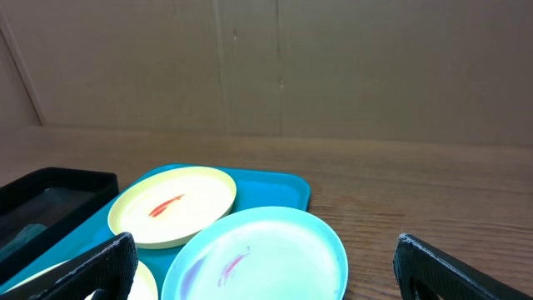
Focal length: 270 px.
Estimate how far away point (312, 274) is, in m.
0.28
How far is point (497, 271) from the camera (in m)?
0.28
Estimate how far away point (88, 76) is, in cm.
75.9
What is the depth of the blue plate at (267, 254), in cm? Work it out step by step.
Physical size ≈ 17.9 cm
Edges: (179, 253), (345, 253)
Apparent size = 345 − 179 = 166 px
Distance from the camera = focal length × physical size ÷ apparent size = 270 × 17.9 ÷ 166 = 29.1 cm
